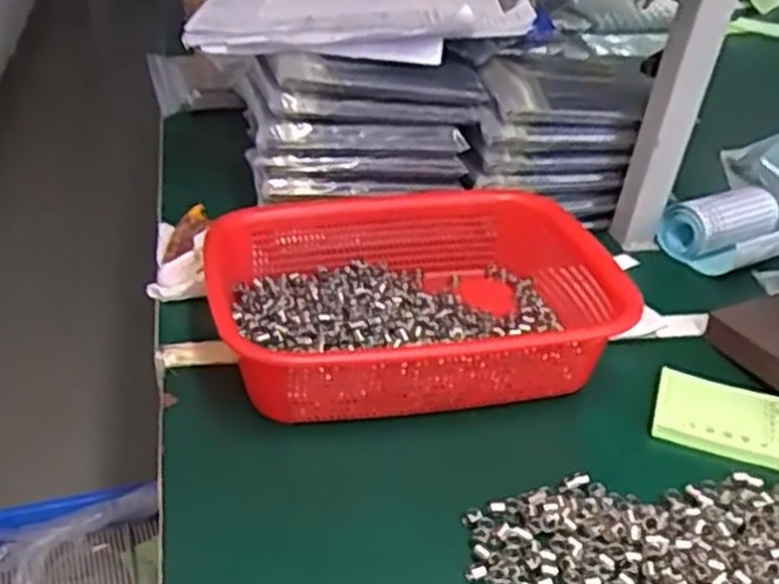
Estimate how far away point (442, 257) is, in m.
0.55
